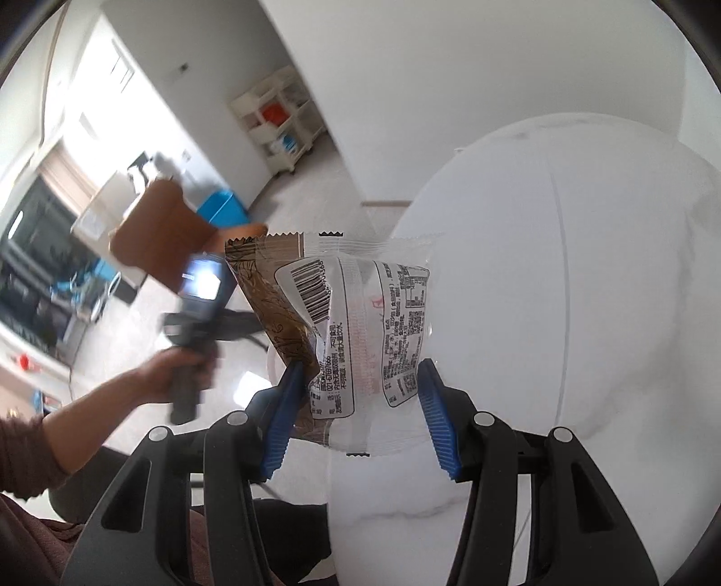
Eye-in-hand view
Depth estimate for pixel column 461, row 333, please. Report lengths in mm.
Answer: 274 millimetres.
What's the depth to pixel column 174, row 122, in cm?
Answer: 132.2 centimetres.
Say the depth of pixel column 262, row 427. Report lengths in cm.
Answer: 7.4 centimetres.
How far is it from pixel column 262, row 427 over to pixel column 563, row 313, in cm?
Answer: 29.9 centimetres.
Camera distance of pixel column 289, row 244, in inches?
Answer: 3.8 inches.
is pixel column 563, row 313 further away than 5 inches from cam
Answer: Yes.
